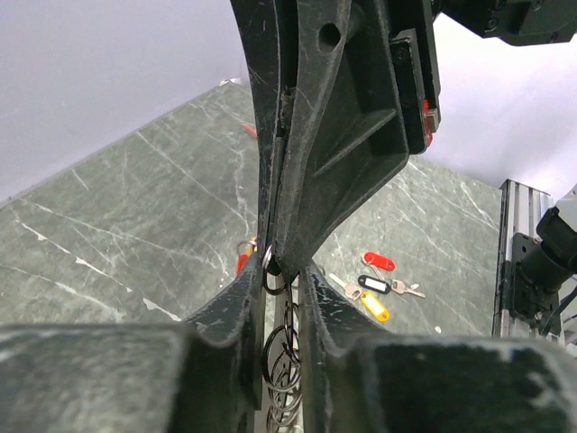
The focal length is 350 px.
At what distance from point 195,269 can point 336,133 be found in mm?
401

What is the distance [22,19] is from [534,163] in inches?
36.69

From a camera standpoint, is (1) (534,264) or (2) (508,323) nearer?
(2) (508,323)

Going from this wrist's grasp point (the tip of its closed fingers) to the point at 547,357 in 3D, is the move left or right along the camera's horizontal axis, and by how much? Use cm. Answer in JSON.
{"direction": "right", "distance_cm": 2.3}

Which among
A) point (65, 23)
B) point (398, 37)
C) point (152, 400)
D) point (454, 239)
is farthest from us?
point (454, 239)

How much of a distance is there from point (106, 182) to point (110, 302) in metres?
0.234

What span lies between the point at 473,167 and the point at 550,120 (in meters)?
0.169

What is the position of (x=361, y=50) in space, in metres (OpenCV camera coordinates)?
(0.028, -0.064, 0.133)

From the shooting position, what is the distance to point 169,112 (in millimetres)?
767

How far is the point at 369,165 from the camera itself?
0.508 feet

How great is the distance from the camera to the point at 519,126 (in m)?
0.721

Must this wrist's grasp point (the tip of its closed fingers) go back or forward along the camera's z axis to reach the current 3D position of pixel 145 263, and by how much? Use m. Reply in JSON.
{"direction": "forward", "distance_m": 0.338}

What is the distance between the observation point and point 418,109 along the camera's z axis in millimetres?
144

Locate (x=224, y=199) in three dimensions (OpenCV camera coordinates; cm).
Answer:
(-10.8, -3.2, 60.3)

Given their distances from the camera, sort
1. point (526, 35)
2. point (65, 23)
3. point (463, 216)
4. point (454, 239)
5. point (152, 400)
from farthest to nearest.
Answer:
point (463, 216) > point (454, 239) > point (65, 23) > point (526, 35) > point (152, 400)

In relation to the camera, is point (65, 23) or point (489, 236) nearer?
point (65, 23)

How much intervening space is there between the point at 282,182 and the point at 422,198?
0.633 m

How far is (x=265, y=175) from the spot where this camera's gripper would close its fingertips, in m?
0.041

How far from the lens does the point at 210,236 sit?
540 mm

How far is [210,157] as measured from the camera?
26.70 inches

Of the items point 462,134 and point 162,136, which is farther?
point 462,134

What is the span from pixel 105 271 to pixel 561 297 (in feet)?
2.247

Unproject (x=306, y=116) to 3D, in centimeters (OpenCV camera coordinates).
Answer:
(0.6, -3.4, 11.9)

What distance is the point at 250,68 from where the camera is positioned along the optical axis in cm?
13.5

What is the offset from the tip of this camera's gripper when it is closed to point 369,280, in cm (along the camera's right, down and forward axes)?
(11.9, 7.3, 37.4)

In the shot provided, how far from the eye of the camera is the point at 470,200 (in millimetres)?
716

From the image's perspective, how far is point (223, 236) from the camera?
1.784 ft
